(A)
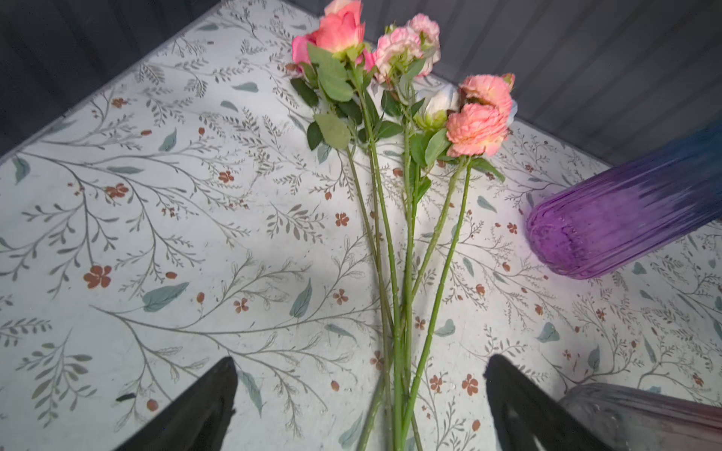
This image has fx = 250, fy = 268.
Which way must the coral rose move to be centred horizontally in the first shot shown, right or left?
left
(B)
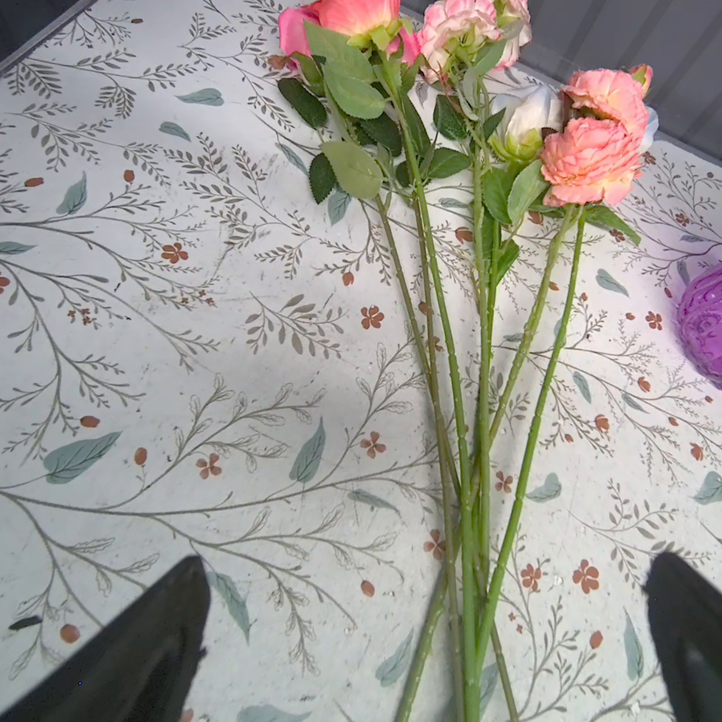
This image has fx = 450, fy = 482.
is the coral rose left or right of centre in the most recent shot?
right
